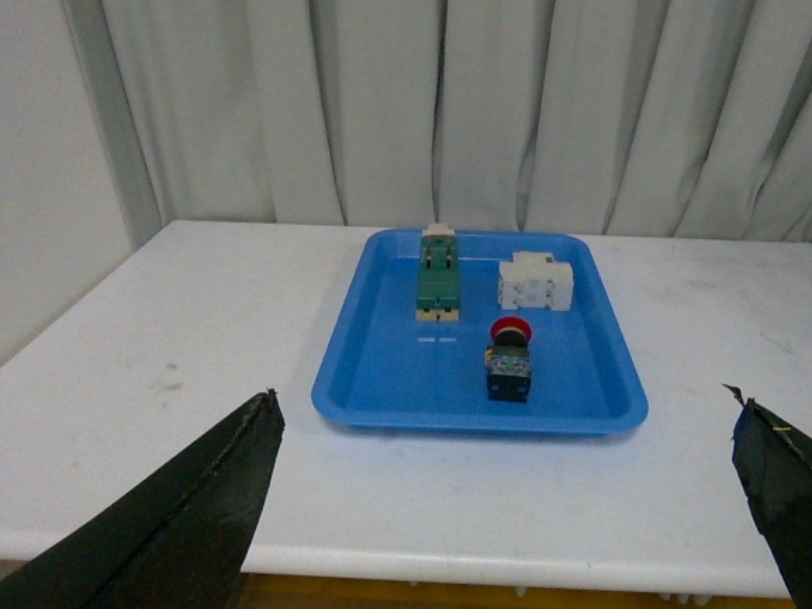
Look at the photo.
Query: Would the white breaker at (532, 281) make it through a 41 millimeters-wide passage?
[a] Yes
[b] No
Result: [b] No
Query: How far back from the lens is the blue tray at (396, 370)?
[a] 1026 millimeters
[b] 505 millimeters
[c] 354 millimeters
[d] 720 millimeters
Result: [b] 505 millimeters
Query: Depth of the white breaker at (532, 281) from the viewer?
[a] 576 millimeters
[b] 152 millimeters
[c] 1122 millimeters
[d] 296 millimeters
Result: [a] 576 millimeters
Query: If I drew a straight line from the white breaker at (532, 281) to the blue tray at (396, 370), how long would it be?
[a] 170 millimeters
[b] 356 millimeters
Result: [a] 170 millimeters
